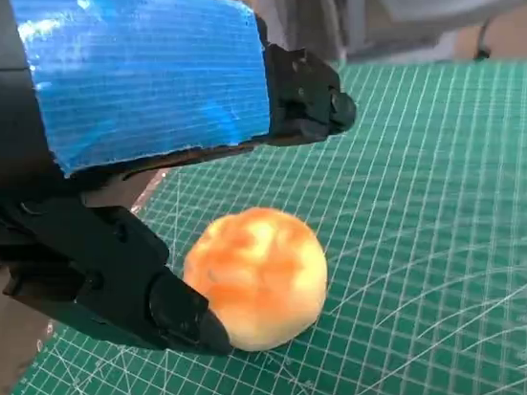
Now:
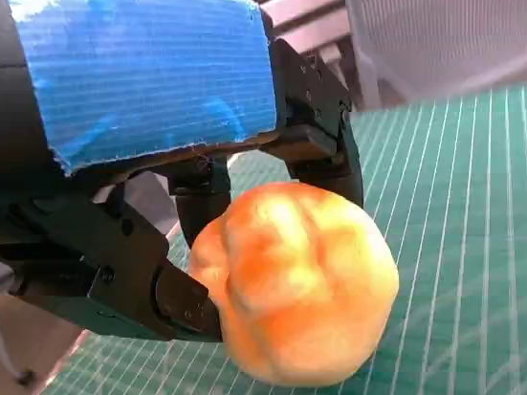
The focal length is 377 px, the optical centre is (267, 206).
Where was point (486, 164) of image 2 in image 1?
[450, 147]
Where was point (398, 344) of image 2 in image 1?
[359, 303]
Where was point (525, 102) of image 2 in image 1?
[496, 84]
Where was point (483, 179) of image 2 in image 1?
[445, 162]
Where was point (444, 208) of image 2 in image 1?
[409, 187]
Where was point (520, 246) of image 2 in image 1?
[461, 232]
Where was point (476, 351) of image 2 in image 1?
[414, 314]
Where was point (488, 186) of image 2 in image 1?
[447, 171]
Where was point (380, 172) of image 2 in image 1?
[359, 138]
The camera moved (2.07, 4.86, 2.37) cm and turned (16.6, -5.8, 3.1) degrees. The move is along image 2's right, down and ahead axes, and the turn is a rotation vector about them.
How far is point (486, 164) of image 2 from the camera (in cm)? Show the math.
In image 1: (450, 147)
Lens distortion: small
Corrected for the turn = (450, 147) rotated by (-16.6, 5.8, -3.1) degrees = (498, 245)
Parallax in y = 245 - 164 = 81 px
Pixels from centre = 245 - 206 = 39 px
Depth = (focal length · move down - pixels from centre · move ahead) / parallax = (377 · 4.86 - 39 · 2.37) / 81 = (1832.22 - 92.43) / 81 = 1739.79 / 81 = 21.5 cm
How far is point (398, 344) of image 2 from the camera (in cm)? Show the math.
In image 1: (359, 303)
Lens distortion: small
Corrected for the turn = (359, 303) rotated by (-16.6, 5.8, -3.1) degrees = (425, 431)
Parallax in y = 431 - 344 = 87 px
Pixels from centre = 431 - 206 = 225 px
Depth = (focal length · move down - pixels from centre · move ahead) / parallax = (377 · 4.86 - 225 · 2.37) / 87 = (1832.22 - 533.25) / 87 = 1298.97 / 87 = 14.9 cm
